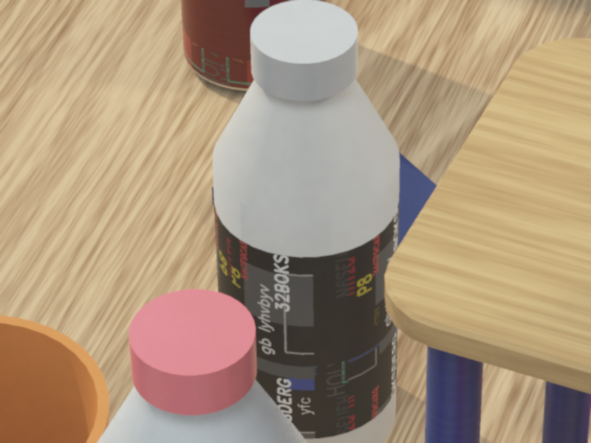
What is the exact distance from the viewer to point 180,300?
618mm

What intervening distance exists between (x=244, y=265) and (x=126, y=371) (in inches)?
3.85

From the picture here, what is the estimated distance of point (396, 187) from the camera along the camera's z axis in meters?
0.745

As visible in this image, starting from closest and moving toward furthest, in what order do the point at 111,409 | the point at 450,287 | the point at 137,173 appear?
the point at 450,287 → the point at 111,409 → the point at 137,173

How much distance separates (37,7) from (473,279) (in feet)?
1.455

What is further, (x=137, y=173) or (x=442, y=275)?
(x=137, y=173)

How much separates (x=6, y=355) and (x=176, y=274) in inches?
6.53

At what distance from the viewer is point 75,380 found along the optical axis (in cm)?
69.4

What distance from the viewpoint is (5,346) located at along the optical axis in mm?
703

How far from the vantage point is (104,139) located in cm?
92.1

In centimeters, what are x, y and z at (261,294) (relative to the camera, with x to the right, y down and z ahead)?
(-1.0, 2.1, 75.0)

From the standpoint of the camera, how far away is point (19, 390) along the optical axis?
0.710m

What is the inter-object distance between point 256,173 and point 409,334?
16.9cm

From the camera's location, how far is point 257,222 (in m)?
0.733

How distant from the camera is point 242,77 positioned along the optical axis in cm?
93.1

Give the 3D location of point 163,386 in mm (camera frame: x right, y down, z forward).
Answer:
(-31, 39, 603)

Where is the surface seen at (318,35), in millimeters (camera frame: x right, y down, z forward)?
(6, -52, 717)

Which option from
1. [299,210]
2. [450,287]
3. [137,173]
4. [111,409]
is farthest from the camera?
[137,173]

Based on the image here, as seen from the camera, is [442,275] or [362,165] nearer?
[442,275]

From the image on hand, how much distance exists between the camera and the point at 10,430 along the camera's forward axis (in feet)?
2.360

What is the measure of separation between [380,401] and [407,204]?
0.109 metres

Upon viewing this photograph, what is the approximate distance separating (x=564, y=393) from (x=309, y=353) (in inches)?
3.73
